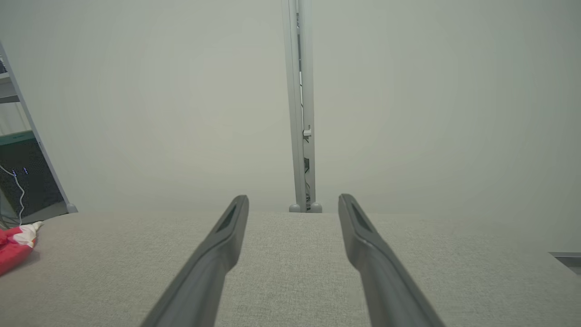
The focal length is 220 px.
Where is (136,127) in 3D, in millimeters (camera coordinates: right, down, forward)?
(-512, -178, 738)

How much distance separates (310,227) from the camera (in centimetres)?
40.7

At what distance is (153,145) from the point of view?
75.3 cm

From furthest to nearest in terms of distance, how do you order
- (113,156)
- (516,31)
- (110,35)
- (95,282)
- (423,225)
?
(113,156) → (110,35) → (516,31) → (423,225) → (95,282)

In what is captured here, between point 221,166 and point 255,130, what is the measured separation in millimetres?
173

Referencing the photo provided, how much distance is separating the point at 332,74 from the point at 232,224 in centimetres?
62.2

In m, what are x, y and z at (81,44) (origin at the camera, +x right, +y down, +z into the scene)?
(-0.644, -0.421, 0.660)

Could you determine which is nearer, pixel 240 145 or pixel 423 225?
pixel 423 225

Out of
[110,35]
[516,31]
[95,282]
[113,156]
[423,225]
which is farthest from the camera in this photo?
[113,156]

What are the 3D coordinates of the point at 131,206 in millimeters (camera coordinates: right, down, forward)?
(-615, 100, 858)

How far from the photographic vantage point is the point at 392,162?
66.7 centimetres

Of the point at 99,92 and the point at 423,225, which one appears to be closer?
the point at 423,225

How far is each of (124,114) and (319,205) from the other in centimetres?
71.2

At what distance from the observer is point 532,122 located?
562 mm

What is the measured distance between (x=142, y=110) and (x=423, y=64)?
831mm

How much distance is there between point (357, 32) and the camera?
56.3 cm

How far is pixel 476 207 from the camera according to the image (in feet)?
2.200

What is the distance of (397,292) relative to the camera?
2.42 inches

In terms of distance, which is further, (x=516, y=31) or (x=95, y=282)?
(x=516, y=31)

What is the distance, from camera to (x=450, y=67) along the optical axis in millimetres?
555

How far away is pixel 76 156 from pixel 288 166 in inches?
31.67

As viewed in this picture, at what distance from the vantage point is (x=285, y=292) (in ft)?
0.861

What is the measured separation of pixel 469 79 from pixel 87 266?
887 mm
